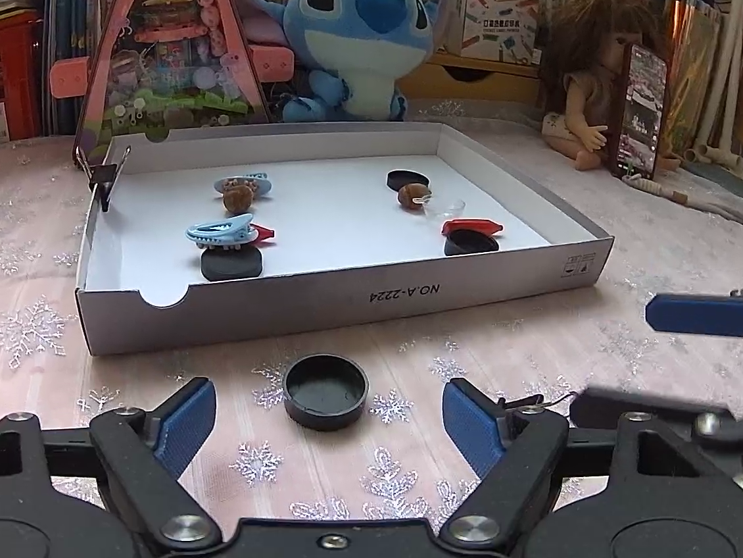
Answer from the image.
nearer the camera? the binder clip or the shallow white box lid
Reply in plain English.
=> That would be the shallow white box lid.
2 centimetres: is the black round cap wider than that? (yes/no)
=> Yes.
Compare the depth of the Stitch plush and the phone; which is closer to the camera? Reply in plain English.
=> Closer: the Stitch plush
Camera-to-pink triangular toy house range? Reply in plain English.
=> Looks like 37.1 centimetres.
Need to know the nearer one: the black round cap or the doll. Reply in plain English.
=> That would be the black round cap.
